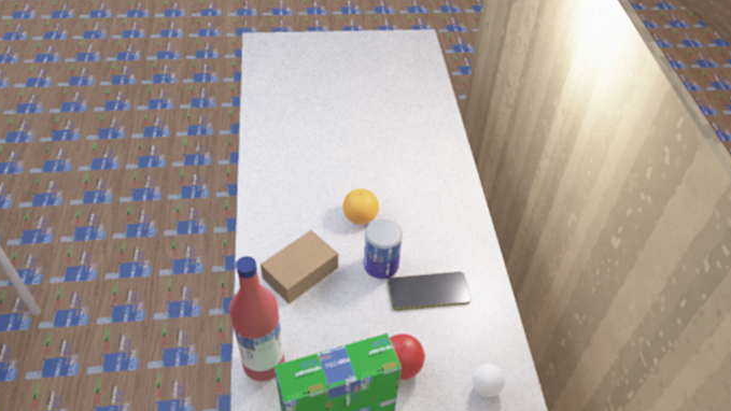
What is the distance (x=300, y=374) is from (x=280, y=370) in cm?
3.0

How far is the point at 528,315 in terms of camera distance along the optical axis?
1641 millimetres

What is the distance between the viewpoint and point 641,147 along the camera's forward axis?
1035 millimetres

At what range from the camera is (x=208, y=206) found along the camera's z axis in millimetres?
2564

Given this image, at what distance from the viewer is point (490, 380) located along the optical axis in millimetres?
1128

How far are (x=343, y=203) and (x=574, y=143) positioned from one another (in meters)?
0.490

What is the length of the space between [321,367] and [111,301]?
1.545 m

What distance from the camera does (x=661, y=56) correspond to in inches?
38.85

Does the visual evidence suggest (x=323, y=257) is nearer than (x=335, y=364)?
No

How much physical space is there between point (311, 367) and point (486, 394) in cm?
35.9

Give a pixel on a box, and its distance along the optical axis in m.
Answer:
(338, 396), 0.951 m

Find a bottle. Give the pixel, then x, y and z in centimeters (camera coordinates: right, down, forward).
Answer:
(256,323), at (-17.0, 18.5, 103.5)

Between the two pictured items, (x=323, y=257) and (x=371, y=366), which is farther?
(x=323, y=257)

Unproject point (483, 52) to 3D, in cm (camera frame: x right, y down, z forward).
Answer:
(34.7, -45.0, 190.7)

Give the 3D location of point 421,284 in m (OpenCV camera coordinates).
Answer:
(0.113, 0.159, 1.313)

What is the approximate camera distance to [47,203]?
8.361 feet

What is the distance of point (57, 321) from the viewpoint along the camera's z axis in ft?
7.264

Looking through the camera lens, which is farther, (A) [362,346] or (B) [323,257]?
(B) [323,257]

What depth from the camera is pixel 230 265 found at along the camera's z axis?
2.381 m
